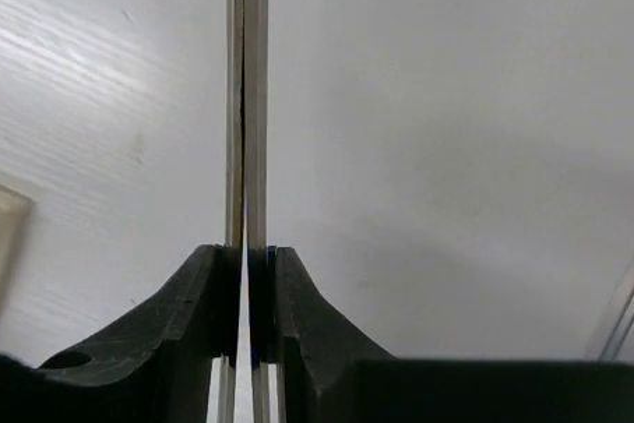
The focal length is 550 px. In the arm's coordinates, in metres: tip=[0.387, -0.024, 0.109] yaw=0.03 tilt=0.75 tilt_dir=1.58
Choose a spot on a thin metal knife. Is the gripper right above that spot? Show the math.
Thin metal knife: pixel (246, 25)
Going straight down, the gripper lands at: (252, 204)
Error right in the image ≈ -0.003 m
Error up in the image ≈ 0.079 m
Image right, in the arm's axes = (cos(yaw), sin(yaw)) = (cos(0.03), sin(0.03)) = (1.000, 0.030)
Image up, in the arm's axes = (-sin(yaw), cos(yaw)) = (-0.030, 1.000)
Move = error right × image right + error up × image up = -0.003 × (1.000, 0.030) + 0.079 × (-0.030, 1.000) = (-0.005, 0.079) m
Target = tip + move = (0.387, -0.024) + (-0.005, 0.079) = (0.382, 0.055) m
Distance to move = √((-0.005)² + 0.079²) = 0.079 m
Lined up (within 0.02 m)? 0.079 ≥ 0.02, so no
